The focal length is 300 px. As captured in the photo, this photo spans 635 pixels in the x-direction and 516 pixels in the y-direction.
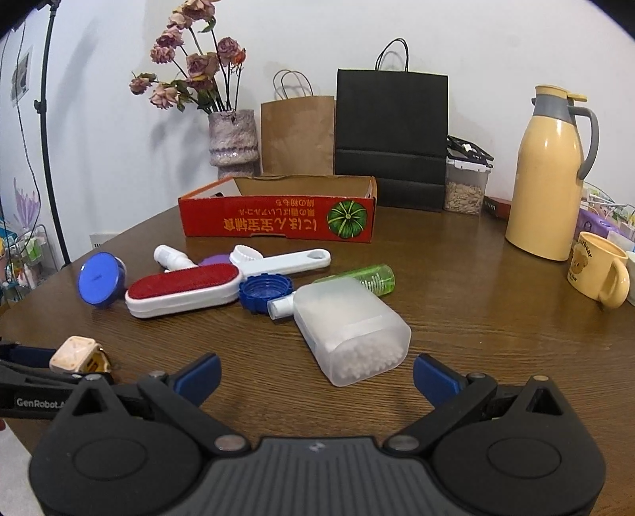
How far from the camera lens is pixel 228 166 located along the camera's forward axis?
0.69 metres

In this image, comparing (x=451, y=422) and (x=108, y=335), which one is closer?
(x=451, y=422)

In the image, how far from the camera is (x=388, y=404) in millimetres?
185

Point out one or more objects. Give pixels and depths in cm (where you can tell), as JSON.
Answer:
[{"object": "frosted cotton-swab box", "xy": [349, 329], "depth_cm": 19.3}, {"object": "yellow thermos jug", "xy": [549, 178], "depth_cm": 34.6}, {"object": "green spray bottle", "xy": [365, 278]}, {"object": "yellow mug", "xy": [599, 270]}]

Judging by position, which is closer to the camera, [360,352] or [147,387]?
[147,387]

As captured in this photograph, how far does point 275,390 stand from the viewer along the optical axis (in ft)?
0.65

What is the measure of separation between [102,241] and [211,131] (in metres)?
0.86

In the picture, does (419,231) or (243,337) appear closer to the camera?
(243,337)

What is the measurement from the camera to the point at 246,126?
649 mm

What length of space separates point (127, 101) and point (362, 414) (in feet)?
3.92

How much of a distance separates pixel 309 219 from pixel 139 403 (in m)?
0.39

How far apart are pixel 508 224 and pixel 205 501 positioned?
591 mm

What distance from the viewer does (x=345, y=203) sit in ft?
1.35

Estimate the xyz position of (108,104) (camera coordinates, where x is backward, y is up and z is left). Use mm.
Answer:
(-761, 712, 820)

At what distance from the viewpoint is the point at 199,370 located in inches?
4.20

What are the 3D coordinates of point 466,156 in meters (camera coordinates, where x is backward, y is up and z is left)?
(-0.556, 0.291, -0.331)

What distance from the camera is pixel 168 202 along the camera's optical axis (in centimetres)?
91.6

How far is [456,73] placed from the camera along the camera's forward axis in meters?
0.54
